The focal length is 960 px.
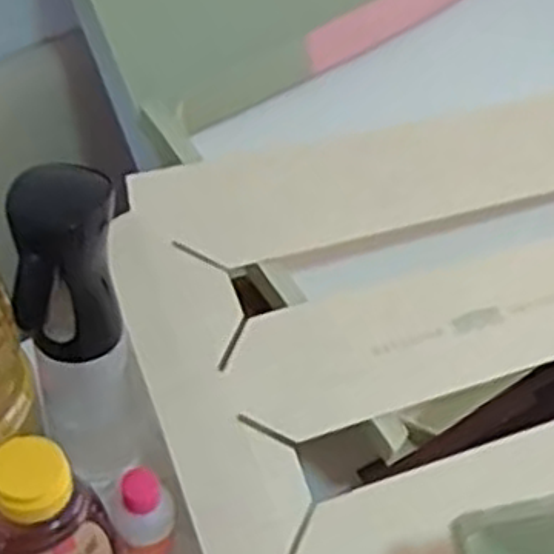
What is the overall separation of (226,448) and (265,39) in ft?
1.41

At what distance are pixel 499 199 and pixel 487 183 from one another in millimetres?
15

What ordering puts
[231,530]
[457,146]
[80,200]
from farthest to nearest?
1. [457,146]
2. [231,530]
3. [80,200]

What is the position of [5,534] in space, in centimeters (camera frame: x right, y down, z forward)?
(-14.2, 13.5, 48.4)

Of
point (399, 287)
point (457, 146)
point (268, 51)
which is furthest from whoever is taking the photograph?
point (268, 51)

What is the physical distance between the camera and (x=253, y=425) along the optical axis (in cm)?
56.9

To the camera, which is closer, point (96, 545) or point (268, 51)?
point (96, 545)

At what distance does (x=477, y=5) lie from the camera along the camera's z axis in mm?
797

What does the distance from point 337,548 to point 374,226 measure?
0.718 ft

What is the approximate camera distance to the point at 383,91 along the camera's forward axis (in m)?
0.77

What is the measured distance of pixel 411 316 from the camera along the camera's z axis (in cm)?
61.5

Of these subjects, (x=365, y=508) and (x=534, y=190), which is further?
(x=534, y=190)

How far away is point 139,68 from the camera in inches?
32.38

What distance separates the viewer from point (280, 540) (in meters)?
0.55

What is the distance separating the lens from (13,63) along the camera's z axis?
86.3cm

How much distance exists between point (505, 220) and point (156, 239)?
0.889ft

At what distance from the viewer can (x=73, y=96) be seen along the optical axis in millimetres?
945

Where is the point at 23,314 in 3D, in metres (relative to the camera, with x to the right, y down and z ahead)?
(-0.130, 0.019, 0.482)

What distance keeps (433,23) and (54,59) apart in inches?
13.84

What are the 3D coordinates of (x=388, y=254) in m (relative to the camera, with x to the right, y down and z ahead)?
(0.079, -0.015, 0.695)

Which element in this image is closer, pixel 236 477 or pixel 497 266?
pixel 236 477

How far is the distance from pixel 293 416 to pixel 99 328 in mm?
133

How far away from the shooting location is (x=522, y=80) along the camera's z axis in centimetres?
78.4
